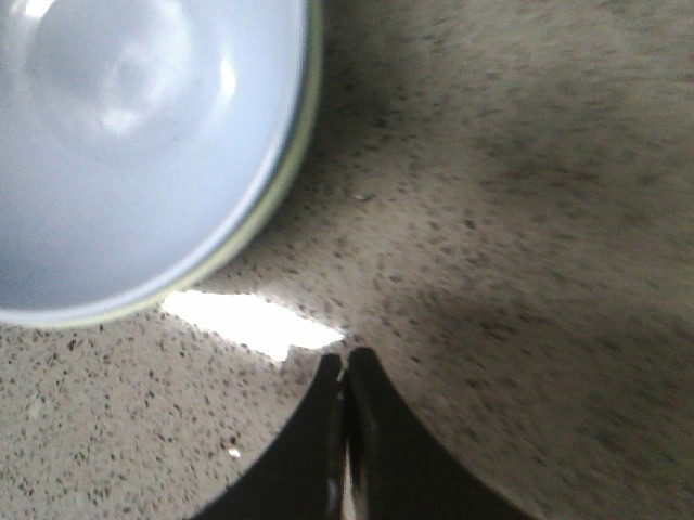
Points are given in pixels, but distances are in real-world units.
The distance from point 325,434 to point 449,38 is 13.9 centimetres.
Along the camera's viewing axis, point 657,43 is 16.4 centimetres out.
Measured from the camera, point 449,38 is 17.4 centimetres away.
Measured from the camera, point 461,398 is 17.1 centimetres away.
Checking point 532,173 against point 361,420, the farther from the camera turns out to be point 532,173.
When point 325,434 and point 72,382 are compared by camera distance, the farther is point 72,382.
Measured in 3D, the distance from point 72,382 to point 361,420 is 14.7 centimetres.
